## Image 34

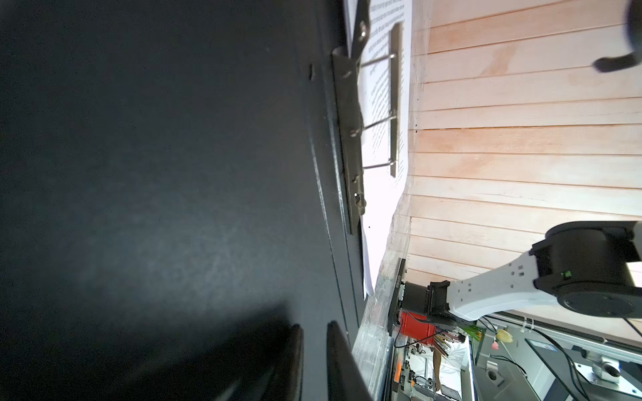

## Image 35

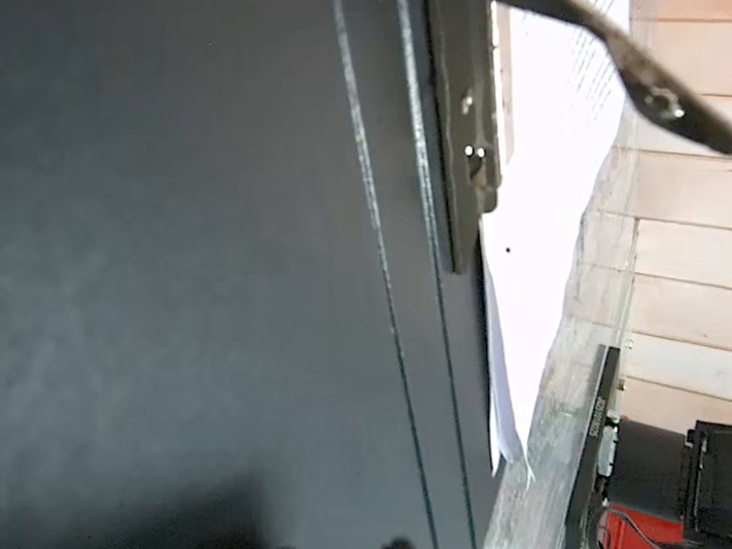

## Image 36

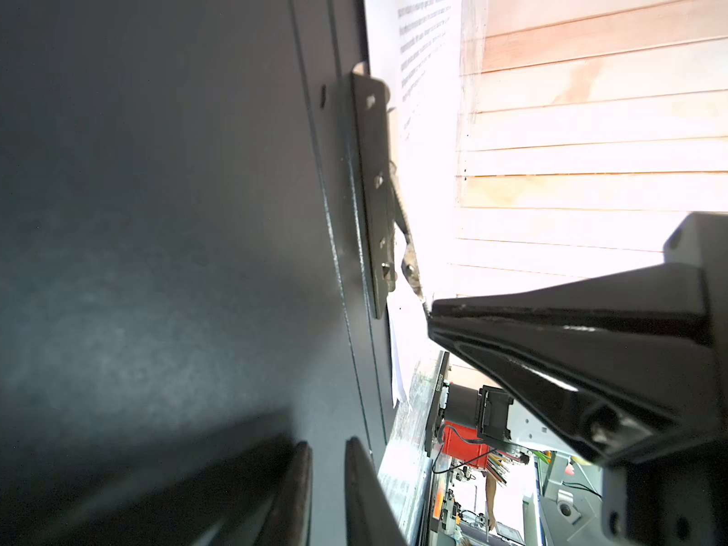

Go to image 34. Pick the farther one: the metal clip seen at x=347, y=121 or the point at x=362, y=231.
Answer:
The point at x=362, y=231.
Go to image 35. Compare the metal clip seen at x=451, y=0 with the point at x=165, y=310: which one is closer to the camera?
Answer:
The point at x=165, y=310.
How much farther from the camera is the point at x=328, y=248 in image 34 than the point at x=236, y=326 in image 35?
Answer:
0.034 meters.
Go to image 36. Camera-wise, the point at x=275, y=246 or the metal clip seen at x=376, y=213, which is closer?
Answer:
The point at x=275, y=246.
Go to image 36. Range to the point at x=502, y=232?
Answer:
About 0.756 meters.
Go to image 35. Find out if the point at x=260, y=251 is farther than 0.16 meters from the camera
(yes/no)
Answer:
No.
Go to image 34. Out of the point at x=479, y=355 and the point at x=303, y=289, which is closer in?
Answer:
The point at x=303, y=289.
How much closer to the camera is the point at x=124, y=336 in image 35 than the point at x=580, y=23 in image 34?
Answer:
0.421 meters.
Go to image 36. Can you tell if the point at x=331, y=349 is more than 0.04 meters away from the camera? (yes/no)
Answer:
Yes.
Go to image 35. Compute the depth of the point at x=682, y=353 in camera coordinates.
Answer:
About 0.879 meters.
